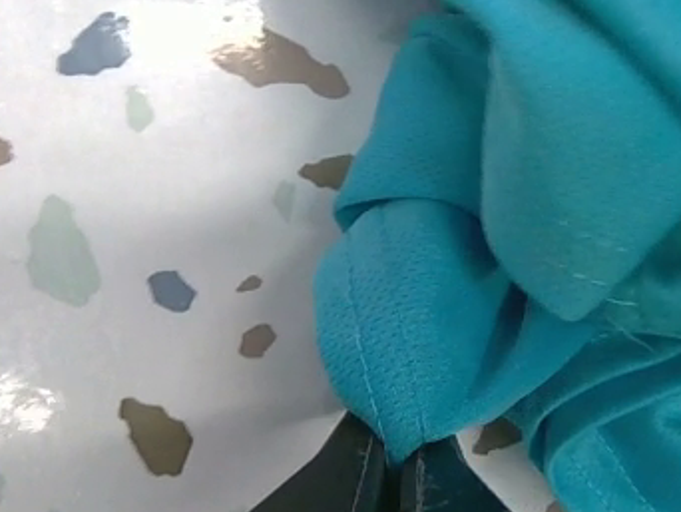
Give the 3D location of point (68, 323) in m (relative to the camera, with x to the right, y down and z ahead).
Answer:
(-0.053, 0.013, 0.160)

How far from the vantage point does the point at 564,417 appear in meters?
0.15

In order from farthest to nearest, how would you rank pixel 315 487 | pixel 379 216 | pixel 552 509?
pixel 552 509 > pixel 379 216 > pixel 315 487

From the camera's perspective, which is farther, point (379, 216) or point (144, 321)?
point (144, 321)

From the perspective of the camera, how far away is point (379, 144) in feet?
0.46

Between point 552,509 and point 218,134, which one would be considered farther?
point 552,509

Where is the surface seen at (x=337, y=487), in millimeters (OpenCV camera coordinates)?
(0, 28, 96)

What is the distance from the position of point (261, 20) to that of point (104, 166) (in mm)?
43

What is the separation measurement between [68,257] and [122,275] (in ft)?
0.03

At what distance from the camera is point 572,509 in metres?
0.16

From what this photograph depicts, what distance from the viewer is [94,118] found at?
0.515 feet

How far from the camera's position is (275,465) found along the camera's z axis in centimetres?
17.3

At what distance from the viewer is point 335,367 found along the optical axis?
11.9 cm

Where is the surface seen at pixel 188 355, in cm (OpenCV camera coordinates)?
(-3.1, 2.1, 16.6)

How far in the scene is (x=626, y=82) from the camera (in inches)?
3.93

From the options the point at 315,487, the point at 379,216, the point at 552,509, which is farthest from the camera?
the point at 552,509

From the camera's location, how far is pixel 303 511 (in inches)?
3.50

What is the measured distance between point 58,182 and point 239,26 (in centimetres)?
4.7

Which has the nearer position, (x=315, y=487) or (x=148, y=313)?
(x=315, y=487)

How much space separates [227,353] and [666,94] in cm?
10.4

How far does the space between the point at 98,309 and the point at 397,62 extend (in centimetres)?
7.6

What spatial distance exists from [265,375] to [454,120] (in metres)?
0.07

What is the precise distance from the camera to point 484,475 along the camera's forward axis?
186mm
